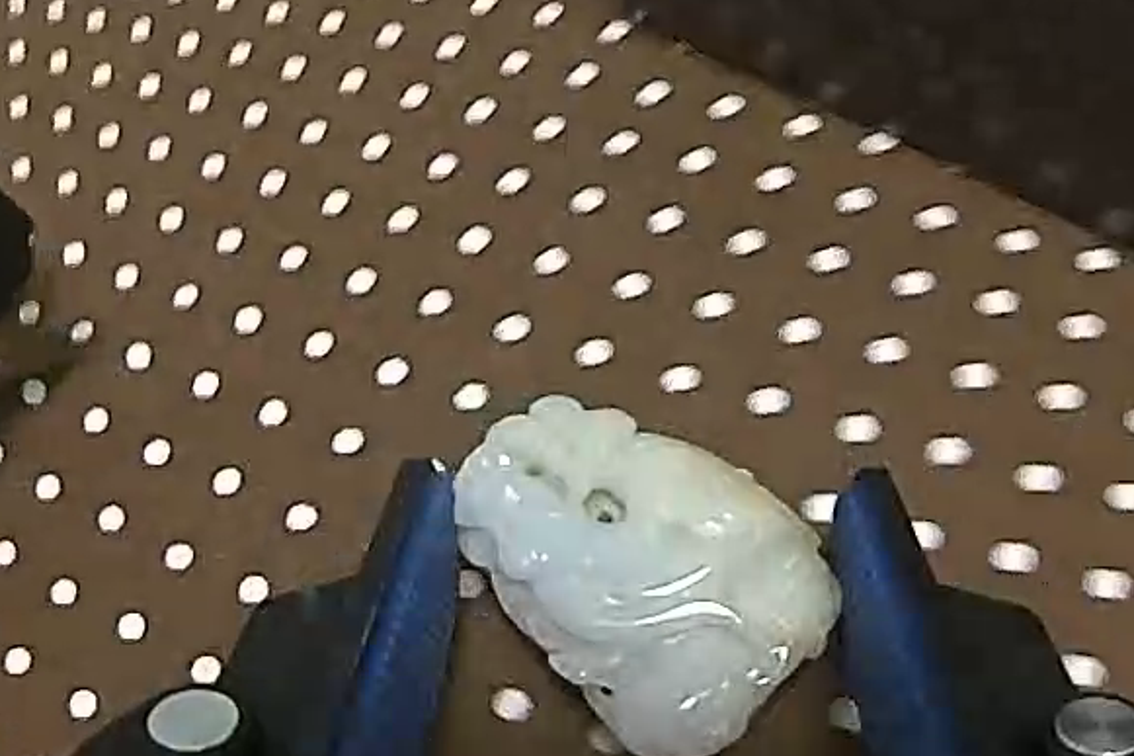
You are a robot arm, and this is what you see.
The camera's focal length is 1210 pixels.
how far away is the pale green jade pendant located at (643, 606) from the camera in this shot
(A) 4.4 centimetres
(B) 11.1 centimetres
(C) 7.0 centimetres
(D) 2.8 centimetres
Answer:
B
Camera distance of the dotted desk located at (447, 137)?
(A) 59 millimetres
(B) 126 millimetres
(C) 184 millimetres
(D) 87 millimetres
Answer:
C
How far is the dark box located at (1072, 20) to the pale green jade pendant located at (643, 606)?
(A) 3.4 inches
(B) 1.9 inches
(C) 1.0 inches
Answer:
A
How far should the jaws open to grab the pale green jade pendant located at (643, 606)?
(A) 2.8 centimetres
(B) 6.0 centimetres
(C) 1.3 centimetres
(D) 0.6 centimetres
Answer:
A
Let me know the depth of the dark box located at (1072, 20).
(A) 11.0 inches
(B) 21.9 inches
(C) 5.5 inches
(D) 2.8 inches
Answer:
C
